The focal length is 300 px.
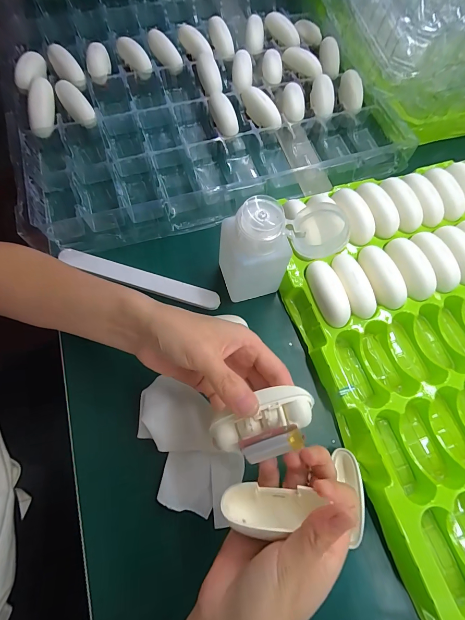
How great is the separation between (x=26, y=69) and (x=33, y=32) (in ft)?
0.353

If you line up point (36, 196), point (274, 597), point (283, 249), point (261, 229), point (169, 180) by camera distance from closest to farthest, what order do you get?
1. point (274, 597)
2. point (261, 229)
3. point (283, 249)
4. point (36, 196)
5. point (169, 180)

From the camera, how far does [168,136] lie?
38.4 centimetres

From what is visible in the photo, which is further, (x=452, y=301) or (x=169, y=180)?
(x=169, y=180)

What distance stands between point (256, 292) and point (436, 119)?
1.136 feet

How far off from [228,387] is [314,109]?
14.74 inches

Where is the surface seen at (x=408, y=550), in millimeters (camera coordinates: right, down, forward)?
(130, 177, 216)

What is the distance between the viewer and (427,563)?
211 mm

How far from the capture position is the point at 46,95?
1.165 feet

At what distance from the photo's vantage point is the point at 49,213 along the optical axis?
1.125 feet

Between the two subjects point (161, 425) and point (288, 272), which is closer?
point (161, 425)

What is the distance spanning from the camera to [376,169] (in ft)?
1.200

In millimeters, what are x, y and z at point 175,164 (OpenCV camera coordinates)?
(-69, -179, 367)

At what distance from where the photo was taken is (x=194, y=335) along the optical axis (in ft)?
0.650

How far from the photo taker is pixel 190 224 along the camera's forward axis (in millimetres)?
330

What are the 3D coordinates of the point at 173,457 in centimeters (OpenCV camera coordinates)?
(-4.8, 12.2, 24.8)

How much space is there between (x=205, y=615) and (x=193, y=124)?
480mm

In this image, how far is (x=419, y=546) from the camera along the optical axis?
0.216 m

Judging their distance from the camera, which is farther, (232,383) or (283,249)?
(283,249)

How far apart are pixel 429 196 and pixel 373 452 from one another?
10.62 inches

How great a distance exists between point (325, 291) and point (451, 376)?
137 mm

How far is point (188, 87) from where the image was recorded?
16.10 inches

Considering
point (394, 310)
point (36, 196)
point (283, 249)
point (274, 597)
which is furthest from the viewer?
point (36, 196)
